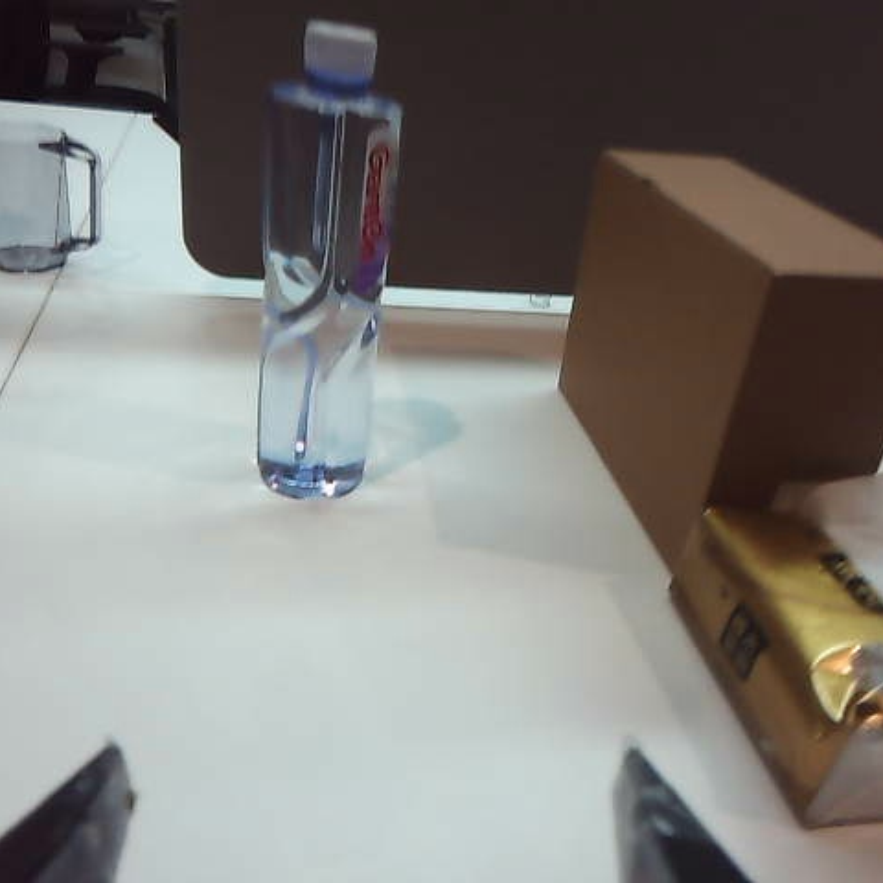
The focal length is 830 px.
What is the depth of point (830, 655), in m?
0.328
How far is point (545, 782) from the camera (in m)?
0.329
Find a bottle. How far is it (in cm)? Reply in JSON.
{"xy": [326, 258], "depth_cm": 40.5}
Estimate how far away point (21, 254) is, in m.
0.688
